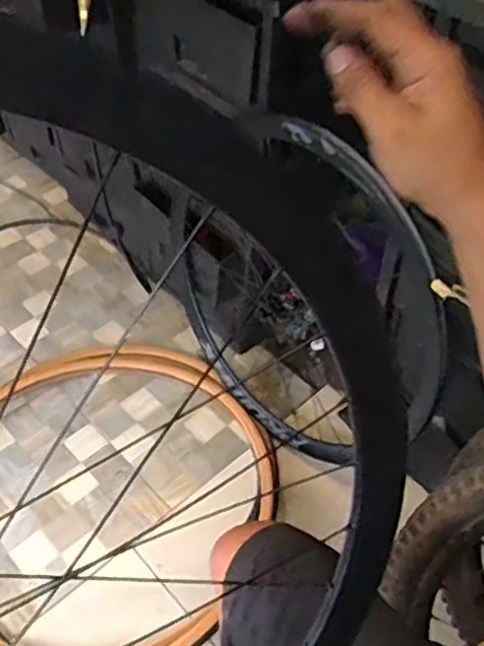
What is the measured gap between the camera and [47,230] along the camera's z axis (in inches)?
70.23

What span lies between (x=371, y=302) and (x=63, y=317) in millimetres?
823

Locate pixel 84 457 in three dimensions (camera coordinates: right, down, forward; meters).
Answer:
(-0.314, 0.268, 1.333)

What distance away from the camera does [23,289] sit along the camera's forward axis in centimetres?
164.5

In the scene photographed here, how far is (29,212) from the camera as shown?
1.875 metres

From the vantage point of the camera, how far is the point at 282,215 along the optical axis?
3.840 feet

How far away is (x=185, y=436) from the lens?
4.277ft

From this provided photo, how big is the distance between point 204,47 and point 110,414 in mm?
745

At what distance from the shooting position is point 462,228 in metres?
0.400

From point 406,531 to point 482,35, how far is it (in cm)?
58.9

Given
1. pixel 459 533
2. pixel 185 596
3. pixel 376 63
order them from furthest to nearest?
1. pixel 185 596
2. pixel 459 533
3. pixel 376 63

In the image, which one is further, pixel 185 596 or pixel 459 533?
pixel 185 596

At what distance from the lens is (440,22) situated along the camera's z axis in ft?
2.521

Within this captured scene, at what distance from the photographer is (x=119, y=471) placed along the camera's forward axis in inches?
50.75

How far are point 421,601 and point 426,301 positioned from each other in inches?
15.78

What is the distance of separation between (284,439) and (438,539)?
1.710ft

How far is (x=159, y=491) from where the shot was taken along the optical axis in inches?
50.09

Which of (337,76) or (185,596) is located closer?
(337,76)

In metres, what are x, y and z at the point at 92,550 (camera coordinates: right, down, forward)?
(-0.264, 0.405, 1.186)

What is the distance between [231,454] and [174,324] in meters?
0.347

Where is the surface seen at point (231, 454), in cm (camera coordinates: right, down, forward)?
(-2.1, 26.7, 134.9)

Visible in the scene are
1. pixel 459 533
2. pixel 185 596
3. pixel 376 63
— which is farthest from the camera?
pixel 185 596
